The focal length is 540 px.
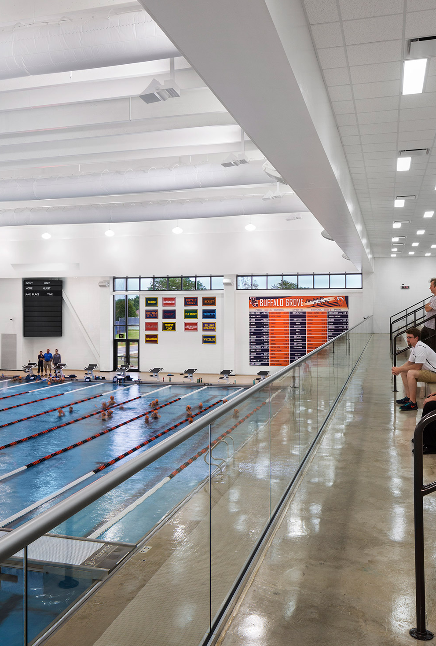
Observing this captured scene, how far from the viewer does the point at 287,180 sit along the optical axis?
8293 mm

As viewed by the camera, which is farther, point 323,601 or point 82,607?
point 323,601

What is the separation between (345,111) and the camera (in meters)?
6.91

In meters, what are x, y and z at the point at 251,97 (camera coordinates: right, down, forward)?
(0.30, -2.05, 4.97)

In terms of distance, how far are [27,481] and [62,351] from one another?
16.6 m

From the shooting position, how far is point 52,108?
10855 mm

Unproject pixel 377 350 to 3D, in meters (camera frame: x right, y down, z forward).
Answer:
(5.58, 0.97, 18.82)

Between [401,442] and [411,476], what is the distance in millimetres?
1299

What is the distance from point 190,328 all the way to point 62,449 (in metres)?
12.8

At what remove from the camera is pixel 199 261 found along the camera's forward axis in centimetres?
2419

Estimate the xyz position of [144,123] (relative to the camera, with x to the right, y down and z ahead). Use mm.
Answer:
(-1508, -4085, 11151)

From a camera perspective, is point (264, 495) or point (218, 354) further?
point (218, 354)

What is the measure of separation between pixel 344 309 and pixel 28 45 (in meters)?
18.7

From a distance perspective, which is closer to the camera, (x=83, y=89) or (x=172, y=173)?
(x=83, y=89)

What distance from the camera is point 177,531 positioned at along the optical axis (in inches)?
89.7

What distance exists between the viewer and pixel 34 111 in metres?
11.1

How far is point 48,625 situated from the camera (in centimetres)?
142

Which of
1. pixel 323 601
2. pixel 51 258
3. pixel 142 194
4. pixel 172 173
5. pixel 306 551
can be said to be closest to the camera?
pixel 323 601

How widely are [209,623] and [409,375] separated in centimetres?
612

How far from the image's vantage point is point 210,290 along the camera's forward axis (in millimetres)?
24464

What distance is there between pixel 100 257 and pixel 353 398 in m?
18.1

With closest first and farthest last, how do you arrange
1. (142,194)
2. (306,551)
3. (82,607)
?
(82,607) → (306,551) → (142,194)

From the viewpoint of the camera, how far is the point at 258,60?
13.9 feet
